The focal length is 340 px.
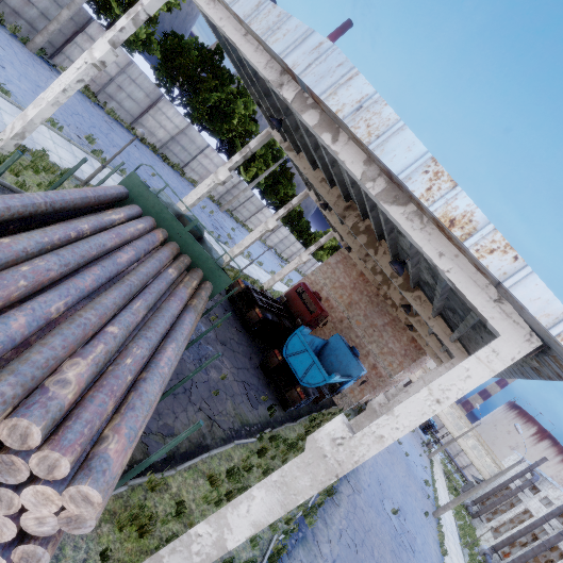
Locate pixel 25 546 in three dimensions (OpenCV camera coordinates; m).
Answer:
(-2.28, 2.37, 3.16)

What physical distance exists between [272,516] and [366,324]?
21.6 metres

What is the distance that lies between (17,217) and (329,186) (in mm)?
11867

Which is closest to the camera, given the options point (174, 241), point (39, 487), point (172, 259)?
point (39, 487)

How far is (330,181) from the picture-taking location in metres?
14.0

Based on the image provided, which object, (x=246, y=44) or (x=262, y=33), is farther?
(x=246, y=44)

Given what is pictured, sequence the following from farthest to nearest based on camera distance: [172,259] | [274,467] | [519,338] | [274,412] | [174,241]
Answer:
[274,412] > [274,467] > [174,241] > [172,259] > [519,338]

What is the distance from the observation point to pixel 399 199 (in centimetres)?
597

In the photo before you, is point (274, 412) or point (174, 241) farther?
point (274, 412)

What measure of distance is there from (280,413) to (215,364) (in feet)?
14.5

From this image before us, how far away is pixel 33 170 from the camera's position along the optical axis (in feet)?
39.7

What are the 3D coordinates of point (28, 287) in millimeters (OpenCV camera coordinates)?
(-2693, 69, 3801)

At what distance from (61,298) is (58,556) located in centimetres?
459

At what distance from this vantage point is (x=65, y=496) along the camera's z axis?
2.98 metres

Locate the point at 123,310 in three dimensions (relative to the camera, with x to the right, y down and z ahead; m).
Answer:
(-2.21, 0.41, 4.94)

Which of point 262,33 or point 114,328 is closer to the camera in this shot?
point 114,328

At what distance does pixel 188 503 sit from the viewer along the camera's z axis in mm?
8341

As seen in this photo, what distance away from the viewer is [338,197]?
14.2m

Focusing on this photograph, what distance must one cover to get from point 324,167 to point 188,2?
90635 millimetres

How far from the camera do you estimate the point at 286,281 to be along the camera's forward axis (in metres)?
41.4

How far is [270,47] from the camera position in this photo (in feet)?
24.6

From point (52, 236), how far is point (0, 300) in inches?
55.5

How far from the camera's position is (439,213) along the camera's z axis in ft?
17.3
